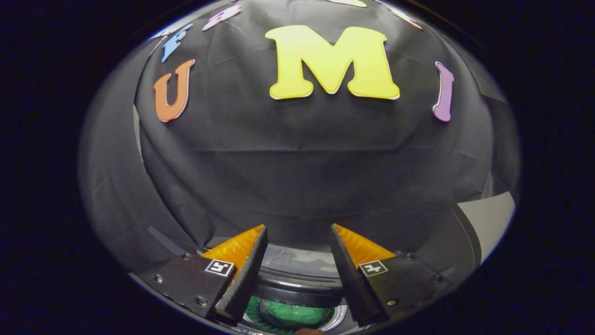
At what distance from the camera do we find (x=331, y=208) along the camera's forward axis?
0.576 m

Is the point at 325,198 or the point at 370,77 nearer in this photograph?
the point at 370,77

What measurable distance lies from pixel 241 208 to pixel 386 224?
0.710 meters

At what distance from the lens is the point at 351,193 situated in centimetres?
52.3

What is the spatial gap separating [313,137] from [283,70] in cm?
24.8

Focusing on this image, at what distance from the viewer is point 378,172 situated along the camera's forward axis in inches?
18.24

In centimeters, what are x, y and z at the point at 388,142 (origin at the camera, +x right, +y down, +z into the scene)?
(26.8, -9.7, 40.1)

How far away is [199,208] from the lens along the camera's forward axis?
2.411 feet

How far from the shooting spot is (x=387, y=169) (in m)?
0.453

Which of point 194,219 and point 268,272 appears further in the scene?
point 194,219

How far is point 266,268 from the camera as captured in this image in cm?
22.4

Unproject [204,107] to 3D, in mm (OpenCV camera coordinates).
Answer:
(-347, -255, 405)

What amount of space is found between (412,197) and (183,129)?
1034 mm

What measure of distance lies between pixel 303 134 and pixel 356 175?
231 millimetres

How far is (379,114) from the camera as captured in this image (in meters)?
0.358

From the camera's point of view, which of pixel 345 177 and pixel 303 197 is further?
pixel 303 197

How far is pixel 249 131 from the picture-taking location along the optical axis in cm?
43.6

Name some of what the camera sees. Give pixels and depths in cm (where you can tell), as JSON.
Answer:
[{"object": "washing machine", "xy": [297, 272]}, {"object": "small square black-and-white coded marker", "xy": [219, 267], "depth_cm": 5.8}]
